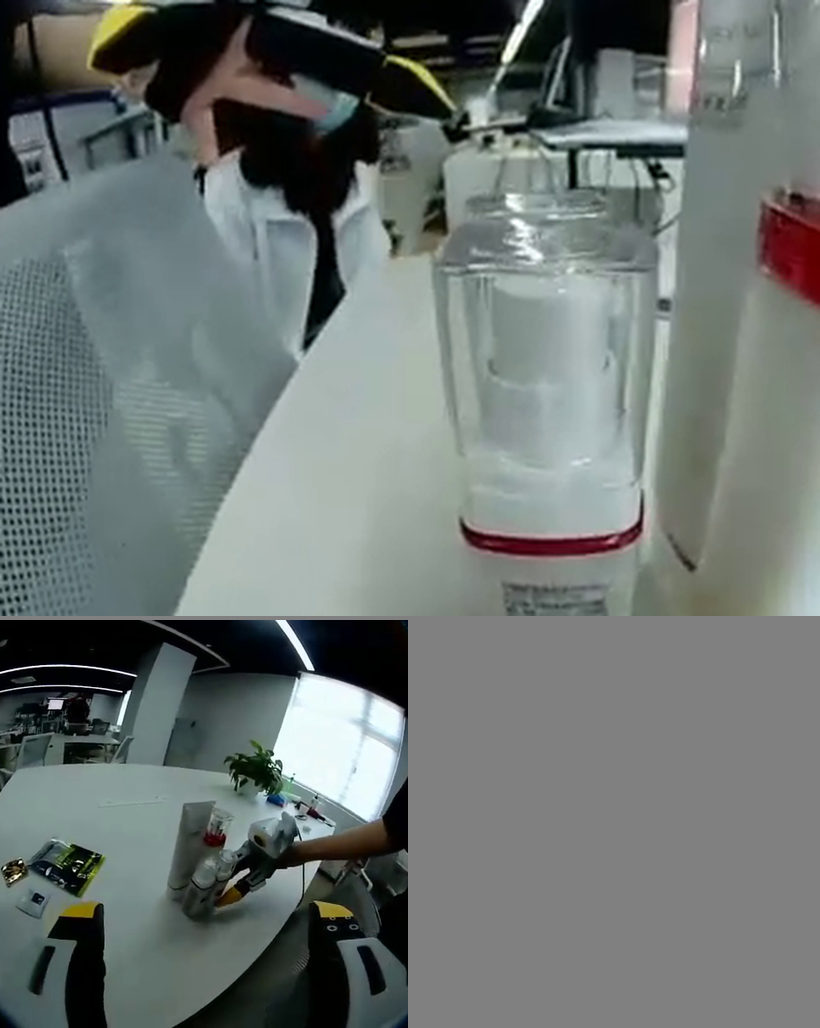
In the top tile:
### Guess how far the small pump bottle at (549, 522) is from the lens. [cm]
6.3 cm

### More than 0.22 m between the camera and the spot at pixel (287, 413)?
yes

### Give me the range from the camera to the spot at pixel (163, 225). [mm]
310 mm

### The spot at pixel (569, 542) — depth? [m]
0.063 m

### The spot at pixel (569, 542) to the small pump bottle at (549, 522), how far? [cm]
0.4 cm

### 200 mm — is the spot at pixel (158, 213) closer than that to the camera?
no

